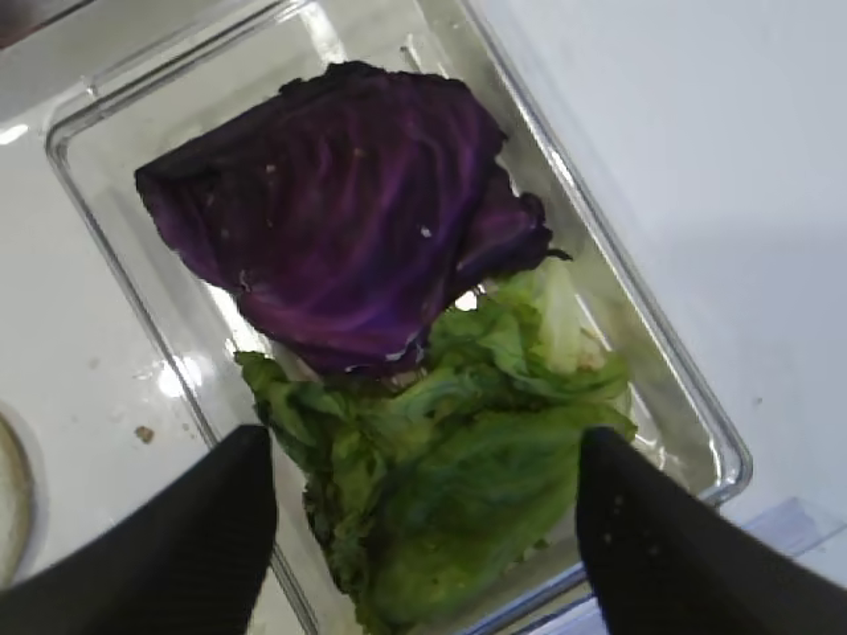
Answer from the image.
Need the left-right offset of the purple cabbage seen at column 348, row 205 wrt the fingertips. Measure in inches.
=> 0.9 in left.
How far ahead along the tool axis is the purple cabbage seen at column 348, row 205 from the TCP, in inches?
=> 3.7 in.
